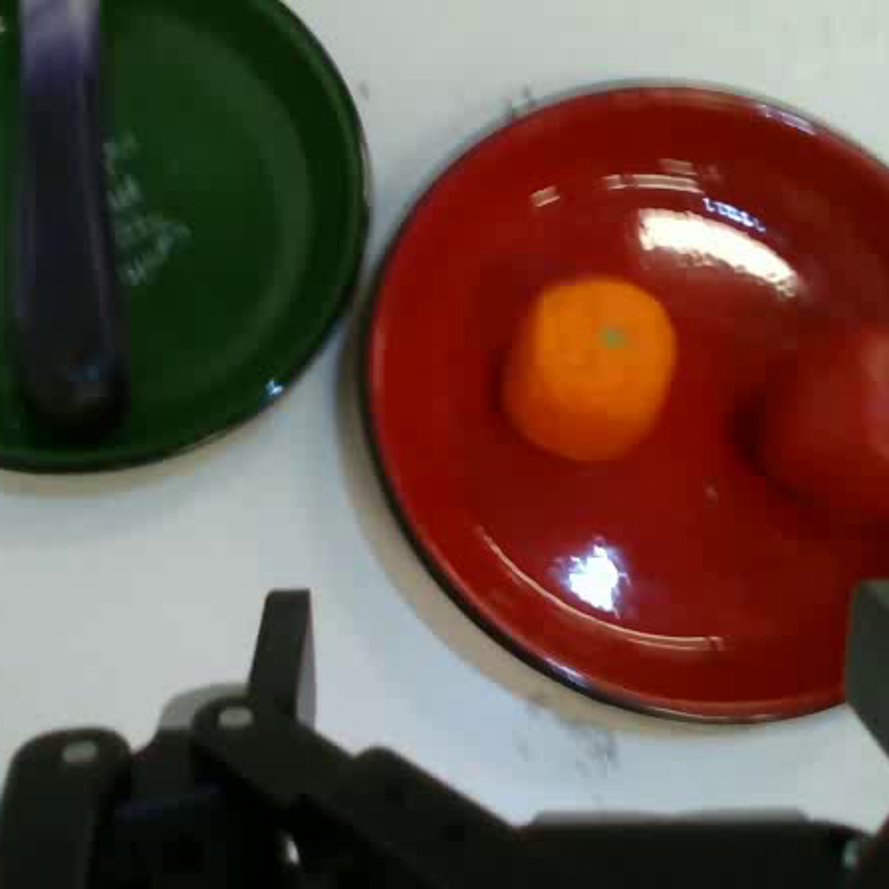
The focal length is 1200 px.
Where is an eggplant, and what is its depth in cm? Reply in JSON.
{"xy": [70, 213], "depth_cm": 43.6}
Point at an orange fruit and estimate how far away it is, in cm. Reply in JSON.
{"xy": [592, 366], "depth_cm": 42.0}
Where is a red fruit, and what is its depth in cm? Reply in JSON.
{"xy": [876, 419], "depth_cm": 41.9}
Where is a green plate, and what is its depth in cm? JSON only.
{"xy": [254, 274], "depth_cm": 47.1}
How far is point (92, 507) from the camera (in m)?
0.447
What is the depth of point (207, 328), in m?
0.465
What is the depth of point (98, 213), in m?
0.442
